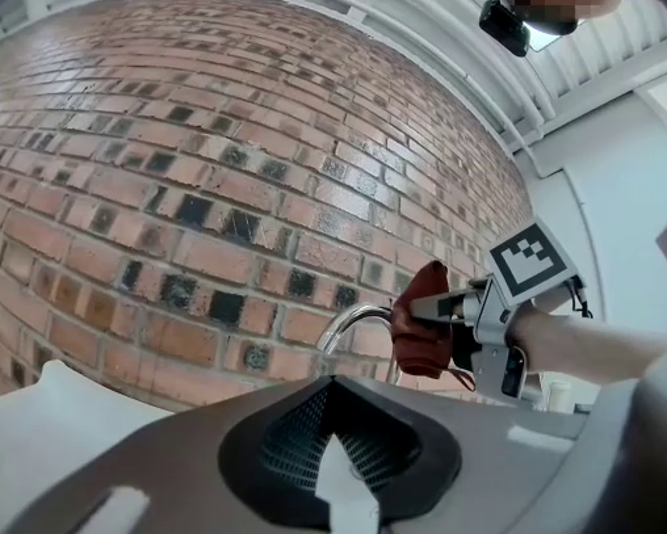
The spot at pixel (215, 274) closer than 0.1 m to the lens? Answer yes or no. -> no
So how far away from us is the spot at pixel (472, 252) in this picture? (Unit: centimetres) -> 53.4 cm
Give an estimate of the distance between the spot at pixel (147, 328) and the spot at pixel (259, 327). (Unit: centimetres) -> 15.9 cm
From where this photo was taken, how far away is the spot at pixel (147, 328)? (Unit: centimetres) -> 19.9 cm
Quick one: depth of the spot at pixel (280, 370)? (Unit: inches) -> 10.3 in
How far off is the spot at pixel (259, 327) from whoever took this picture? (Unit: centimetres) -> 26.5 cm
